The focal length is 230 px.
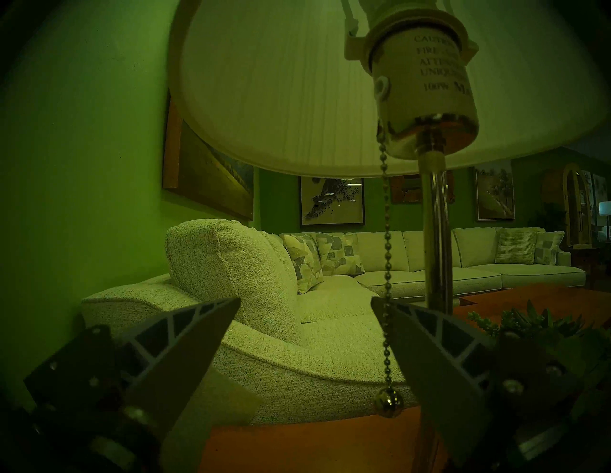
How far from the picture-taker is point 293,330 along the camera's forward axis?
537 millimetres

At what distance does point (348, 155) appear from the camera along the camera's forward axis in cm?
21.0

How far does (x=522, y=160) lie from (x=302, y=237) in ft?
11.934

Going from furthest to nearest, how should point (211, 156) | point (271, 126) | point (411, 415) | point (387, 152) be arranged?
point (211, 156)
point (411, 415)
point (271, 126)
point (387, 152)

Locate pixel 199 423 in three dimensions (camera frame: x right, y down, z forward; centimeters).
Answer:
(-17.2, 30.8, 32.7)

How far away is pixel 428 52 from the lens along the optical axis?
0.084 m

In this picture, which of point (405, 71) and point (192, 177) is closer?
point (405, 71)

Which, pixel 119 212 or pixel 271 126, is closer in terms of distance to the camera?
pixel 271 126

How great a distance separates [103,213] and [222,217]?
83.6cm

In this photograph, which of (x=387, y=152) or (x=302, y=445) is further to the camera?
(x=302, y=445)

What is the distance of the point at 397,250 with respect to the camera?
247.7 cm

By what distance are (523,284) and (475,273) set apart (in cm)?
47.4

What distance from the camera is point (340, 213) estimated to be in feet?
8.941

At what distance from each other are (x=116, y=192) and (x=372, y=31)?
0.600m

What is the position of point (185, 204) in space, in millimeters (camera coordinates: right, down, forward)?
(-445, -116, 843)

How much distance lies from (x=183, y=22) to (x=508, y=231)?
3.430m

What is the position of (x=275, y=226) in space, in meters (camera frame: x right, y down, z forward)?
(-0.333, -0.103, 2.720)

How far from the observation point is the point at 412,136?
3.84 inches

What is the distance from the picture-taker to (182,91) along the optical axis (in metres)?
0.082

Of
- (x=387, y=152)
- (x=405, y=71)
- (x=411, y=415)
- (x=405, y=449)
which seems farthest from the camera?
(x=411, y=415)

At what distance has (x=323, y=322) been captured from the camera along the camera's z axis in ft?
3.574

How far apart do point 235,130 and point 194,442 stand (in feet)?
1.572

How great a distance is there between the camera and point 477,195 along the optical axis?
9.474ft
